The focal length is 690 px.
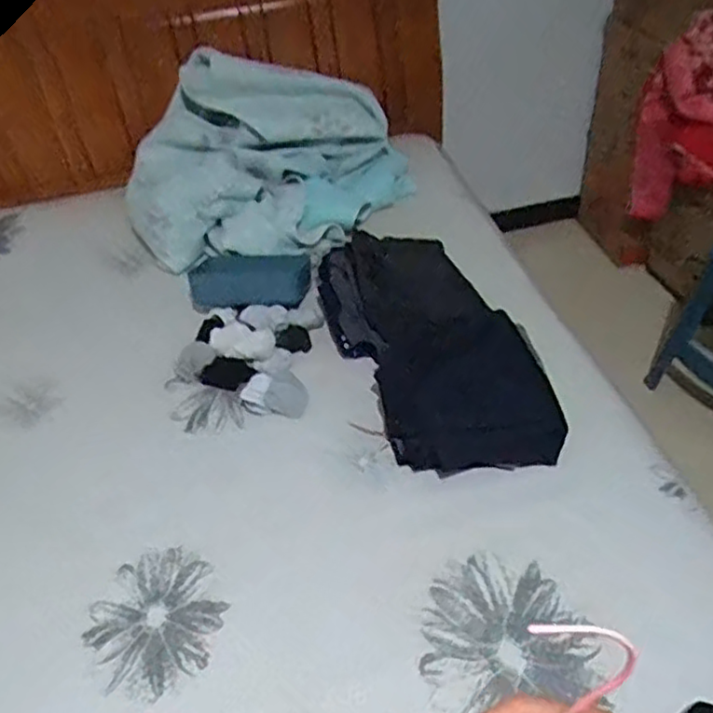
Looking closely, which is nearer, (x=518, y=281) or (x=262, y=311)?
(x=262, y=311)

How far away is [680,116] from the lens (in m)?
1.717

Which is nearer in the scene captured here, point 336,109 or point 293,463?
point 293,463

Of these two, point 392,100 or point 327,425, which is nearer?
point 327,425

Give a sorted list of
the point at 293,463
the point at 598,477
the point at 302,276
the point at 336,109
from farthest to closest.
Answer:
the point at 336,109
the point at 302,276
the point at 293,463
the point at 598,477

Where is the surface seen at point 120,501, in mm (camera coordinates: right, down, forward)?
(-410, 253, 1201)

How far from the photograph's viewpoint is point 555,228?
2.326 meters

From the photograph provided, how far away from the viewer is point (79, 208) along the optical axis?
6.281ft

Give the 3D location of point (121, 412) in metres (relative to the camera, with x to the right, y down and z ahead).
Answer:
(-0.456, 0.109, 1.342)

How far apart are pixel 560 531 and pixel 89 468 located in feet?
2.715

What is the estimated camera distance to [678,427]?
1.824 metres

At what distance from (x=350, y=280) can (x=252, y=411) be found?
0.355 metres

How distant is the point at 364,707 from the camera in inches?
35.69

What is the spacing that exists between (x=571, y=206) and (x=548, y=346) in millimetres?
1098

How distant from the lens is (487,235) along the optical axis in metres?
1.676

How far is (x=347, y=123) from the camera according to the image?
5.699 feet

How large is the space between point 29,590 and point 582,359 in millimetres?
1010

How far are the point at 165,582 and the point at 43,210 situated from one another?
1268mm

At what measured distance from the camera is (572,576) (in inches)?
39.76

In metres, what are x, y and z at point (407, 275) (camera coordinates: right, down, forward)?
(0.108, -0.171, 1.450)

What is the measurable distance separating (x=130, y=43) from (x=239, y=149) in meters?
0.435

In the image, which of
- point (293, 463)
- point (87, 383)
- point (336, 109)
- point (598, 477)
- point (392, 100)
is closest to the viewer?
point (598, 477)

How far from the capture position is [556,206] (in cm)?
228.9
